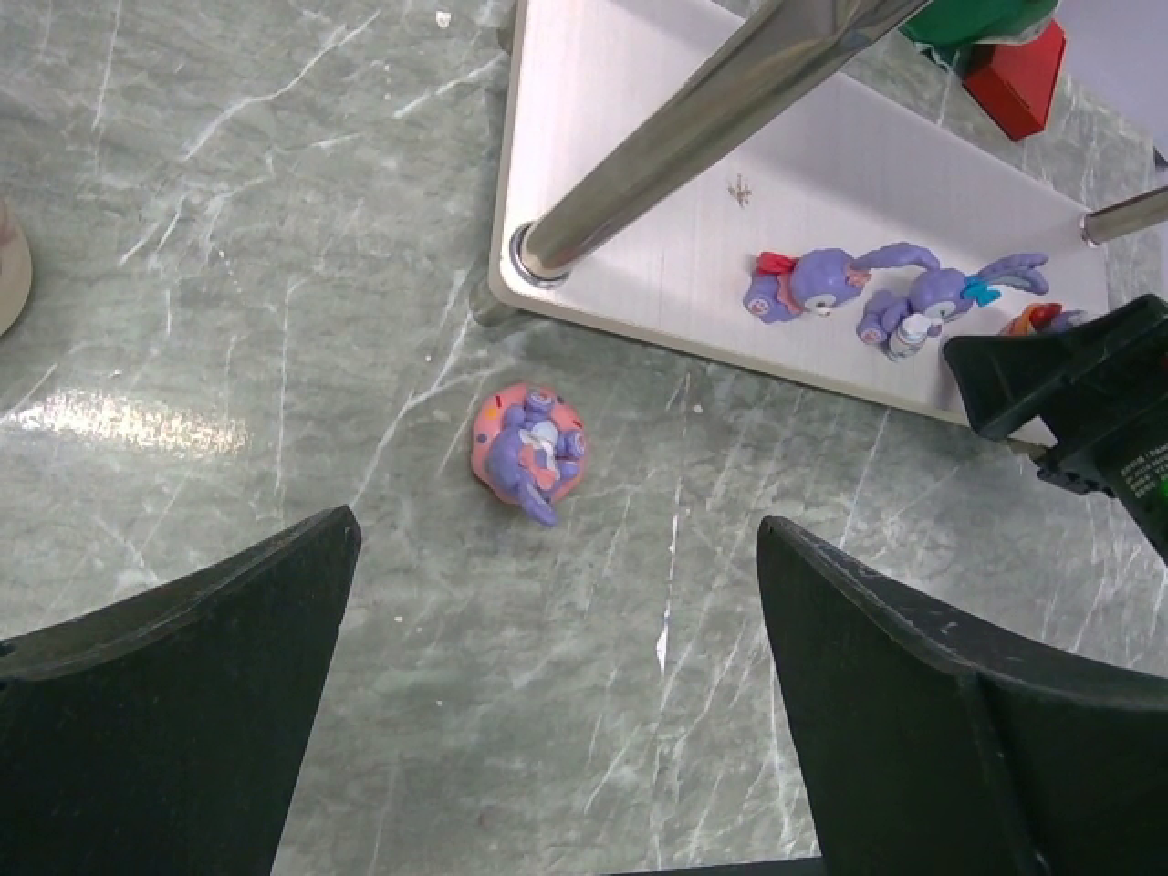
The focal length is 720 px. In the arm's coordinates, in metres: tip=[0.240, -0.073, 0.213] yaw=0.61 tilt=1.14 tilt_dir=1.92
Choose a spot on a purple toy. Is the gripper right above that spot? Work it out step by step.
Purple toy: at (942, 292)
Spot straight below the gripper: (349, 553)
Error right in the image ≈ 0.268 m
Error up in the image ≈ 0.139 m
Image right, in the arm's axes = (cos(yaw), sin(yaw)) = (cos(0.61), sin(0.61)) = (0.820, 0.573)
Image up, in the arm's axes = (-sin(yaw), cos(yaw)) = (-0.573, 0.820)
Move = error right × image right + error up × image up = 0.268 × (0.820, 0.573) + 0.139 × (-0.573, 0.820) = (0.140, 0.268) m
Target = tip + move = (0.240, -0.073) + (0.140, 0.268) = (0.380, 0.195) m
Length of the move = √(0.140² + 0.268²) = 0.302 m
Lined up (within 0.02 m)? 0.302 ≥ 0.02, so no
